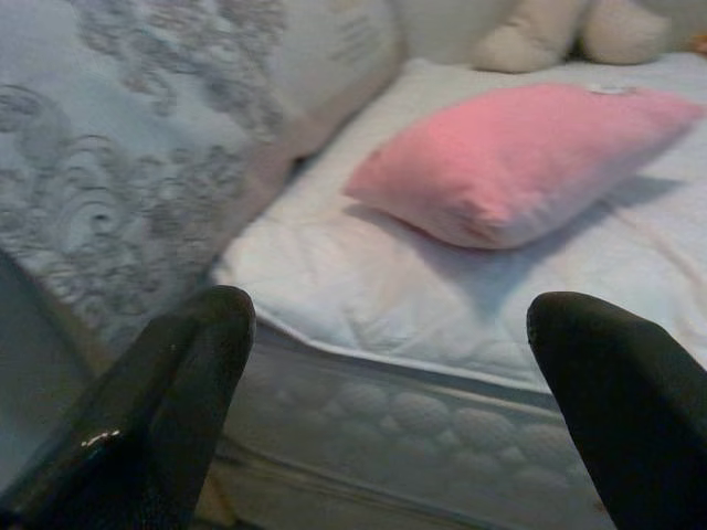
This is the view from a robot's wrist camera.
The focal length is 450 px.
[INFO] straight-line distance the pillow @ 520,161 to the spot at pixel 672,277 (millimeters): 219
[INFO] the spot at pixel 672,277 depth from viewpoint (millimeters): 510
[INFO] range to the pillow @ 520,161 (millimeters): 488
